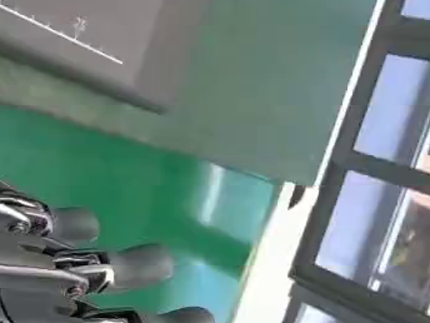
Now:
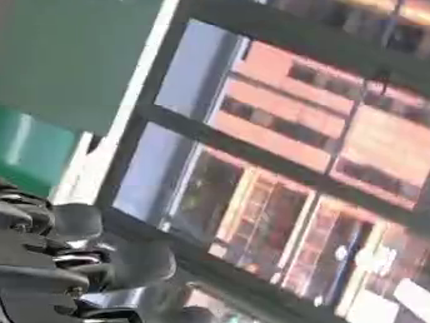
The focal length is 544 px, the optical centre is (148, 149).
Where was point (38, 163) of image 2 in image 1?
[234, 220]
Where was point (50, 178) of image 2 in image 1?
[249, 236]
